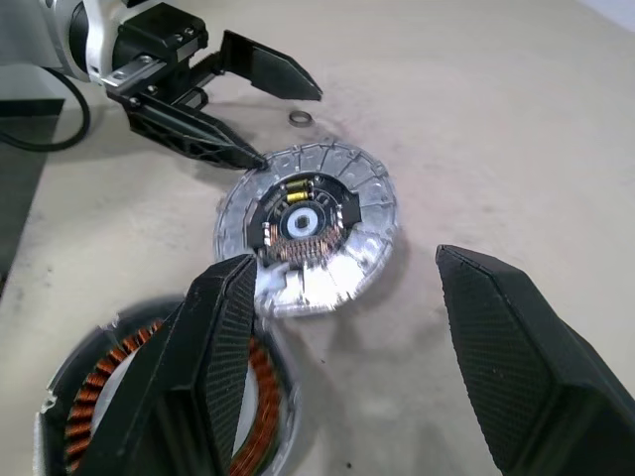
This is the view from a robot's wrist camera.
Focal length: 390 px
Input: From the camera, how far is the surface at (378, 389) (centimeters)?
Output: About 18.9 centimeters.
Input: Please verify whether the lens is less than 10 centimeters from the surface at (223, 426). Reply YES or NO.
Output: YES
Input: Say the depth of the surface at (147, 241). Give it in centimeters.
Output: It's roughly 25.2 centimeters from the lens.
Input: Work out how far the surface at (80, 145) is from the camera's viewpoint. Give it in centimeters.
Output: Looks like 31.0 centimeters.
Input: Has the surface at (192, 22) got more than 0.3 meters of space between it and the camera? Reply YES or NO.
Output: NO
